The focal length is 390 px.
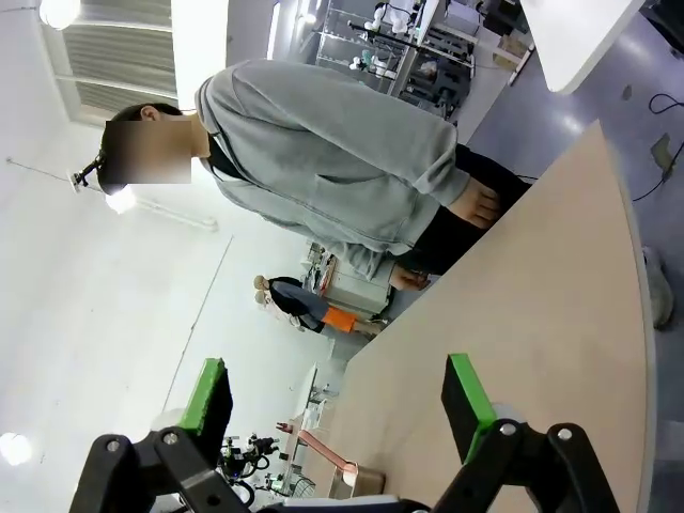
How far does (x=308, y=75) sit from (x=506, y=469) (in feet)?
2.04

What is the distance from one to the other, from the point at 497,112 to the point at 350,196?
9.208ft

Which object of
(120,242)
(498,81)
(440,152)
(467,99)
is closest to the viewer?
(440,152)

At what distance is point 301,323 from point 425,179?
451.4 cm

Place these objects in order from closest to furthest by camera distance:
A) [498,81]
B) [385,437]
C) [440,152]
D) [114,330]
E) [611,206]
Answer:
[611,206]
[440,152]
[385,437]
[498,81]
[114,330]

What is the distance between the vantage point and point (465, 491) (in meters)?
0.07

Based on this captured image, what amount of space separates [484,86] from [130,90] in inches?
161.76

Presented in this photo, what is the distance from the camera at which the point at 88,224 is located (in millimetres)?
5182

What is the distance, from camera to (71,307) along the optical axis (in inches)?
181.96

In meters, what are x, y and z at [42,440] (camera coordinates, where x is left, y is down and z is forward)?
(3.890, 2.294, 3.542)

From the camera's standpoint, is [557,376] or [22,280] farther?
[22,280]

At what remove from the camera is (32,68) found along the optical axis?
3.23 m

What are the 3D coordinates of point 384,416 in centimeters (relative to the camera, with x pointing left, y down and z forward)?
(-8.5, 31.4, 75.5)

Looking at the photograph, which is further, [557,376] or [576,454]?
[557,376]

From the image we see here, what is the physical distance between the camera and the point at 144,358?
16.027ft

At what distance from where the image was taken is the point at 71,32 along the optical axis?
10.122ft

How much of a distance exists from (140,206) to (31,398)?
11.525 feet

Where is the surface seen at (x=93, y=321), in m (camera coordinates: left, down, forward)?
(3.589, 0.830, 4.750)

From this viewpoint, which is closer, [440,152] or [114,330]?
[440,152]

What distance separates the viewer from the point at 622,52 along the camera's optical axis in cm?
133.3

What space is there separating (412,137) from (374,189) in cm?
14.7

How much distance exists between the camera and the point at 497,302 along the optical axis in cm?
47.6

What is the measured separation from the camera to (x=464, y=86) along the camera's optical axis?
4.09 metres
